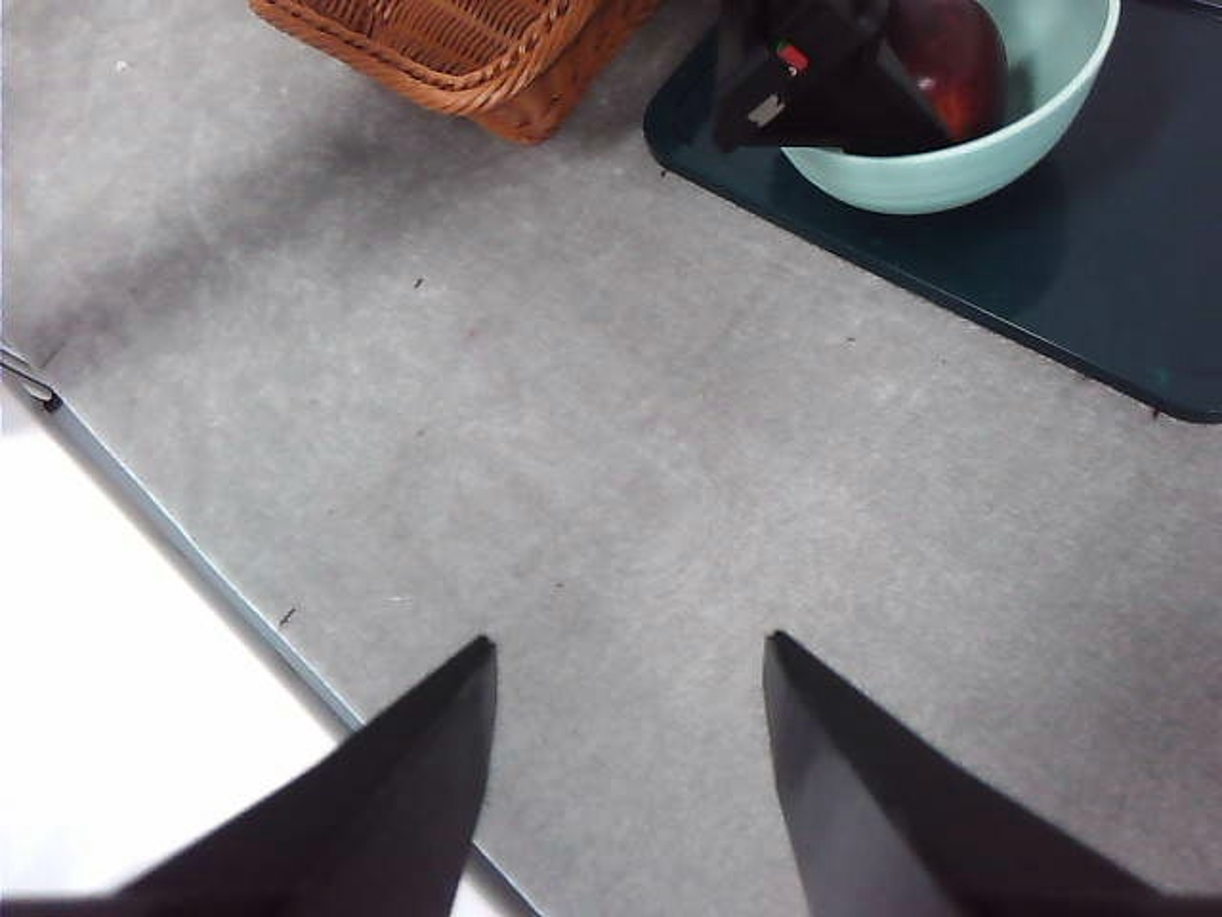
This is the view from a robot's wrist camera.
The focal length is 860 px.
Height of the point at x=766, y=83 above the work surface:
9.4 cm
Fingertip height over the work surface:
17.7 cm
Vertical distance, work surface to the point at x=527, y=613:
0.0 cm
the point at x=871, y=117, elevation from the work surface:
7.1 cm
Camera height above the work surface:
29.7 cm
